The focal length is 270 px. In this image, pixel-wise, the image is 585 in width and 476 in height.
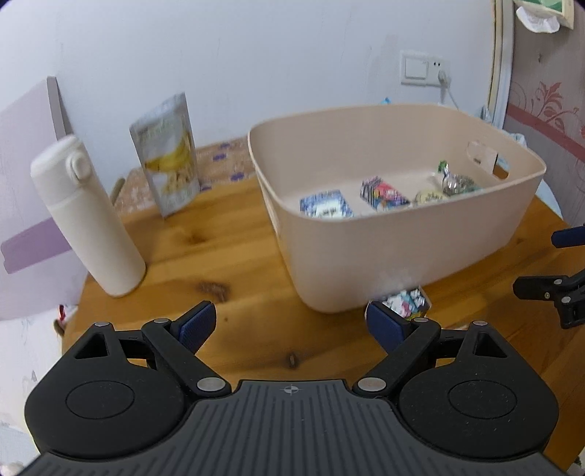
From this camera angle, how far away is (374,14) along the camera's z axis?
43.8cm

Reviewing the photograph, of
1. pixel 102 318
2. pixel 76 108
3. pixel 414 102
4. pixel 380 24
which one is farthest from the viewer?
pixel 414 102

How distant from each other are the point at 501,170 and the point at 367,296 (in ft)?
1.44

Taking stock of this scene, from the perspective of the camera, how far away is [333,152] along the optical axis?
33.2cm

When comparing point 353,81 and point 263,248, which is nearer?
point 263,248

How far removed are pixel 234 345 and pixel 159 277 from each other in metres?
0.13

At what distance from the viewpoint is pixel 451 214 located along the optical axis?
15.9 centimetres

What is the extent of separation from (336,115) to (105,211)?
0.28 meters

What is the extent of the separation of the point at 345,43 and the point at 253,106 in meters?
0.25

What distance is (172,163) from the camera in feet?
1.13

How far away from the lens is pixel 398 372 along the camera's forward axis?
0.213 feet

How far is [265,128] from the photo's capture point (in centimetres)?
28.5

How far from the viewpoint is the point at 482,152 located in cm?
37.5

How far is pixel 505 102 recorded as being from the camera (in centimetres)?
59.9

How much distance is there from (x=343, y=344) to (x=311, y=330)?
0.03 meters

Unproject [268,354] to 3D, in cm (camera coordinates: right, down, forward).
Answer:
(-1.9, 9.6, 21.3)

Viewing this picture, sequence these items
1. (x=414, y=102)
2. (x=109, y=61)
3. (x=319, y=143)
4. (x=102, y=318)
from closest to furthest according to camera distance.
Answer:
(x=102, y=318), (x=319, y=143), (x=109, y=61), (x=414, y=102)

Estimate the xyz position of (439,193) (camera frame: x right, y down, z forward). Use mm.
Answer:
(192, -59, 314)

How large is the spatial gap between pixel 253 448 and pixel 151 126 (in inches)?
14.11

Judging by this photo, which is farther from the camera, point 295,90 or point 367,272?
point 295,90

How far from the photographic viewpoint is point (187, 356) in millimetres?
72

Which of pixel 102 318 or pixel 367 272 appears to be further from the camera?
pixel 102 318

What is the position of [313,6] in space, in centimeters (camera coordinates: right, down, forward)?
(4.4, -48.2, 40.9)
